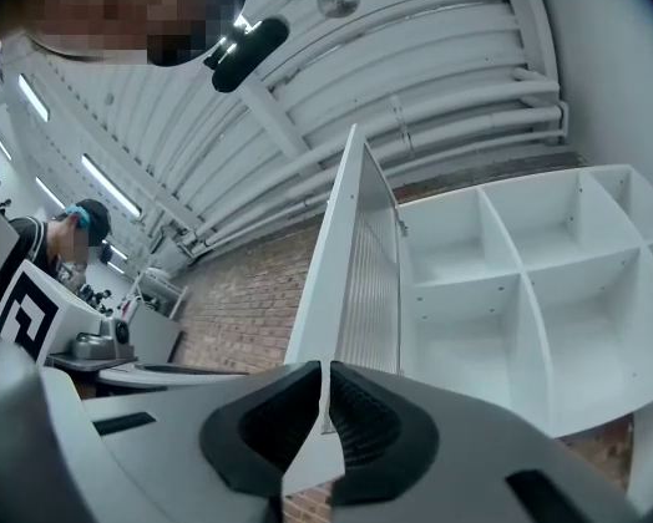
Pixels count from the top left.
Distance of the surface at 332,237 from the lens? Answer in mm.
183
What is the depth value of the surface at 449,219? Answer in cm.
59.6
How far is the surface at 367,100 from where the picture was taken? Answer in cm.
109.3
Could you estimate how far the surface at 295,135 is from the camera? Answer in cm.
131.4
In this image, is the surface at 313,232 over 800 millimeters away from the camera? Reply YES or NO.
YES
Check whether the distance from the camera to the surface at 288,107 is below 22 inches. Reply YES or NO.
NO
